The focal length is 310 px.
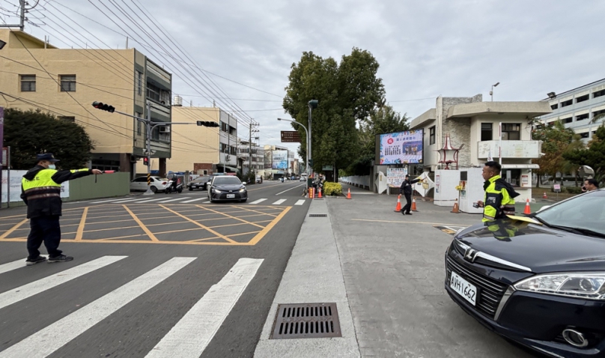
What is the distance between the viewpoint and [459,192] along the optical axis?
14.1 m

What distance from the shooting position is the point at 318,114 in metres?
26.8

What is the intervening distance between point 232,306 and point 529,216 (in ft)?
12.3

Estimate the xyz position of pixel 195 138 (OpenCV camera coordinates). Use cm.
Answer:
(-1737, -660, 4978)

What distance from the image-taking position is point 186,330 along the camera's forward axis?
2971mm

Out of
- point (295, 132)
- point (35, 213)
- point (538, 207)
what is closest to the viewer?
point (35, 213)

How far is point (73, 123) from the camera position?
79.7 ft

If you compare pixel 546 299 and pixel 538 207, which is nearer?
pixel 546 299

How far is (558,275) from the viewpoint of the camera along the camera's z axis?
83.4 inches

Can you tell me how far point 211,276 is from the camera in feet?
15.0

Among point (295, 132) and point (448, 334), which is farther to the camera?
point (295, 132)

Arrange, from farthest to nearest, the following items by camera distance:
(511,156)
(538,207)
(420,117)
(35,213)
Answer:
(420,117) > (511,156) > (538,207) > (35,213)

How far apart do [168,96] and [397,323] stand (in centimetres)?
3859

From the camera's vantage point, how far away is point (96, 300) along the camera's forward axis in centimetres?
368

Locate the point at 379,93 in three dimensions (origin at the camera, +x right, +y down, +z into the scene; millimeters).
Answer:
(7553, -8283, 30016)

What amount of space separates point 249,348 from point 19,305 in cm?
290

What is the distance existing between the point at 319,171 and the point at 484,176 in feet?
78.9

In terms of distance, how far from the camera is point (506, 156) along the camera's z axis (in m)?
20.7

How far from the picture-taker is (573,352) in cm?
194

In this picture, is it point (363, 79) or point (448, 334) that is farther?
point (363, 79)

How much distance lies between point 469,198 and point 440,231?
236 inches

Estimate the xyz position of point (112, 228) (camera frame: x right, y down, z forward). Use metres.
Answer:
(-5.29, 1.39, 8.58)

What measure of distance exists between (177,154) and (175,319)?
168 feet
